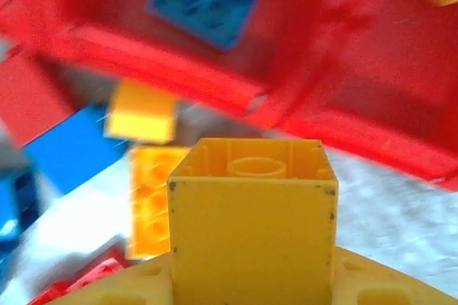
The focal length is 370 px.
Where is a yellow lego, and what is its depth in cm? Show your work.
Pixel: (141, 110)
Edge pixels: (109, 107), (175, 116)
Size in the image = √((175 − 109)² + (116 − 107)²) = 67 px
True size ≈ 3.4 cm
Distance from the camera = focal length × true size ÷ size in the image = 370 × 3.4 ÷ 67 = 18.8 cm
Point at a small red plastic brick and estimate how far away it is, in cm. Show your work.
Pixel: (22, 91)
Edge pixels: (2, 63), (50, 128)
Size in the image = √((50 − 2)² + (128 − 63)²) = 81 px
True size ≈ 3.8 cm
Distance from the camera = focal length × true size ÷ size in the image = 370 × 3.8 ÷ 81 = 17.4 cm
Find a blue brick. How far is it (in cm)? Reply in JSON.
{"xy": [201, 0], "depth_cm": 19.4}
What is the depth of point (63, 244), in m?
0.23
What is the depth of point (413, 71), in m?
0.24
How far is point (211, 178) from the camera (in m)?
0.07
